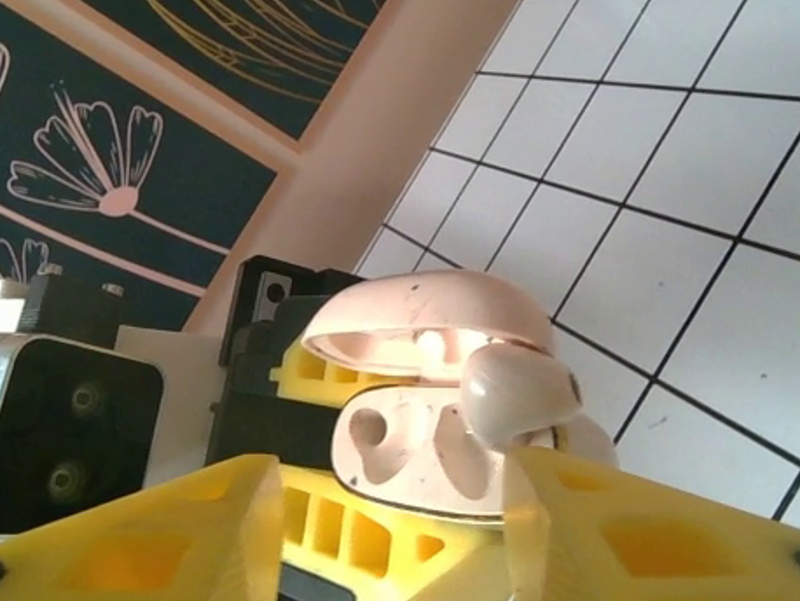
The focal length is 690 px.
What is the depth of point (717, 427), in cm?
37.6
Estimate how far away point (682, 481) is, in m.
0.376
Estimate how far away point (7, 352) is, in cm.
14.7
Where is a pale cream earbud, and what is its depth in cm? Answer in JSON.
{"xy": [521, 393], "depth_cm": 10.4}
